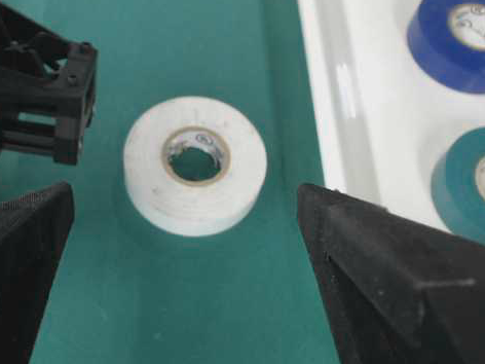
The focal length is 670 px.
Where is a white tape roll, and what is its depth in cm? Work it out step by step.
Pixel: (184, 207)
Edges: (124, 166), (266, 166)
Apparent size = 266 - 124 = 142 px
Physical size ≈ 7.3 cm
Distance = focal length · physical size / apparent size = 670 · 7.3 / 142 = 34.4 cm
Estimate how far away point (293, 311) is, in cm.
32.9
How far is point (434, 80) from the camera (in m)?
0.40
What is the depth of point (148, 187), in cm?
33.6
